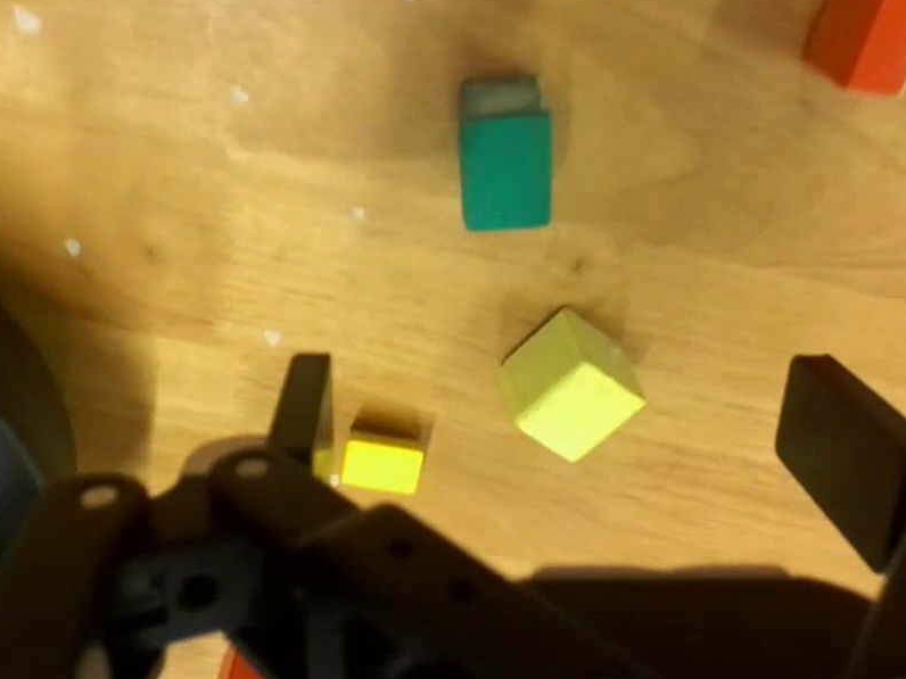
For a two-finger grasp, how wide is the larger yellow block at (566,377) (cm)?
I'd say 4.5 cm.
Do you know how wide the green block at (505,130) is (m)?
Around 0.024 m, I'd say.
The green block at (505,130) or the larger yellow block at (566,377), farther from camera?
I think the larger yellow block.
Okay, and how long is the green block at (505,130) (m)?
My estimate is 0.043 m.
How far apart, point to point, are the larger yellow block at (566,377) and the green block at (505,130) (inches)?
Around 3.3 in, point to point.
